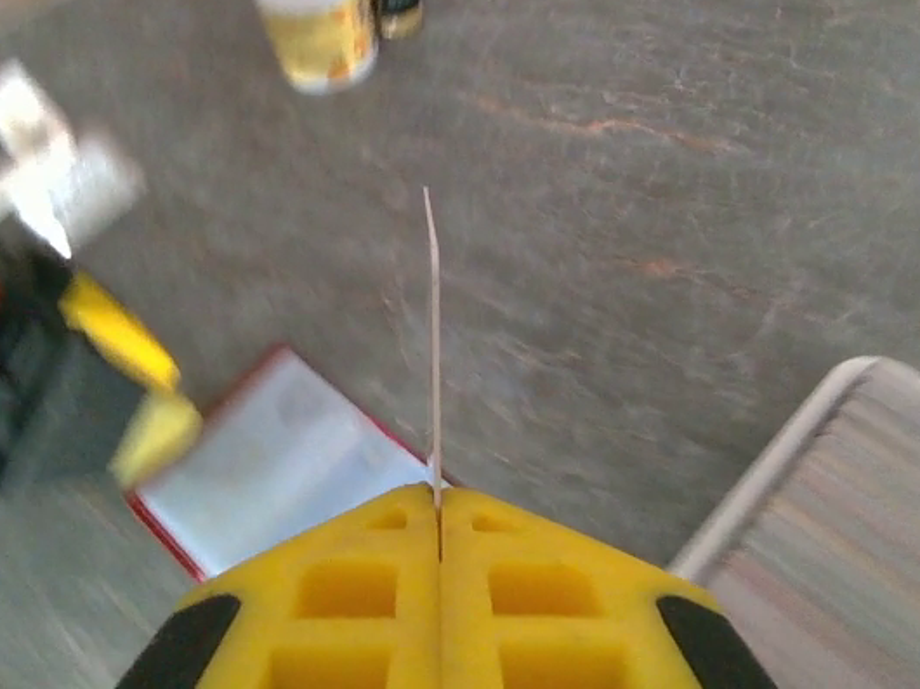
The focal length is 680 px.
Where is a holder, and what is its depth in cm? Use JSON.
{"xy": [275, 464], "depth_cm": 31.5}
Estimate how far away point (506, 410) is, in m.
0.332
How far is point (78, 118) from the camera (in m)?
0.483
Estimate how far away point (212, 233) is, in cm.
41.2
